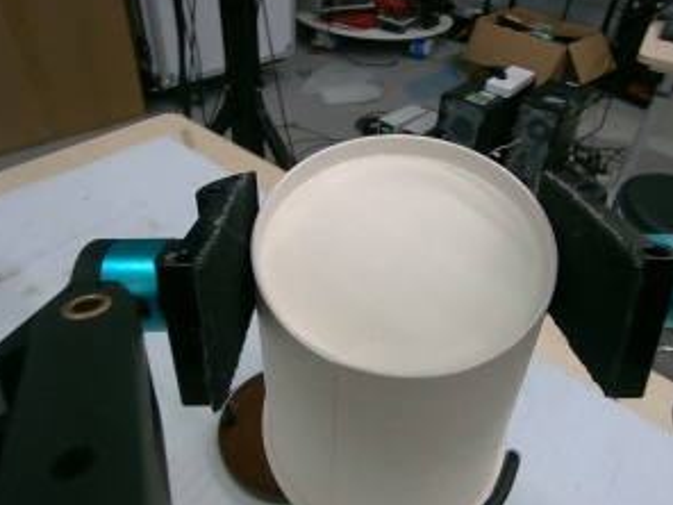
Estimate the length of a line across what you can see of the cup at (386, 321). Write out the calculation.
Physical size: about 4.9 cm
Edge pixels: (260, 321), (539, 321)
Apparent size = 539 - 260 = 279 px
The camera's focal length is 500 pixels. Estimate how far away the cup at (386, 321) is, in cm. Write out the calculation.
Distance = focal length * physical size / apparent size = 500 * 4.9 / 279 = 8.8 cm
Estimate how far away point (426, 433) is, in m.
0.09
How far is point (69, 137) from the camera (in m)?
1.89
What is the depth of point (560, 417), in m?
0.40
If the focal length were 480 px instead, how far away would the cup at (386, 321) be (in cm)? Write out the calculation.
Distance = focal length * physical size / apparent size = 480 * 4.9 / 279 = 8.4 cm
